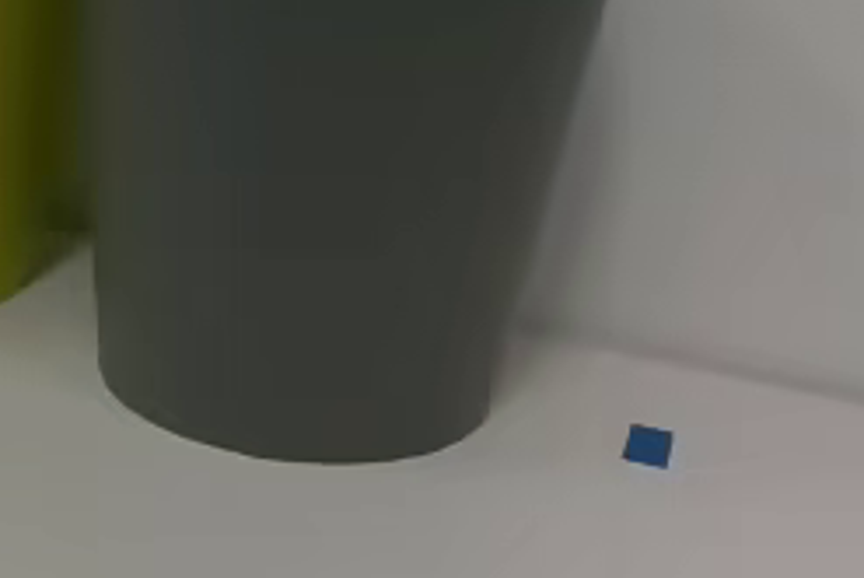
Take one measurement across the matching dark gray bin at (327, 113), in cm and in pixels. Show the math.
Physical size ~ 16.0 cm
Edges: (90, 79), (548, 178)
Size in the image = sqrt((548 - 90)**2 + (178 - 79)**2) = 469 px
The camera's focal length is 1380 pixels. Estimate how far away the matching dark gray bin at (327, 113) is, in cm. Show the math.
Depth = focal length * physical size / size in the image = 1380 * 16.0 / 469 = 47.1 cm
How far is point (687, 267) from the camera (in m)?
0.668
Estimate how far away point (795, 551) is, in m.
0.522
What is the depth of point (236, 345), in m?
0.479
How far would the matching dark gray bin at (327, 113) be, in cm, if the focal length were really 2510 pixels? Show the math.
Depth = focal length * physical size / size in the image = 2510 * 16.0 / 469 = 85.6 cm
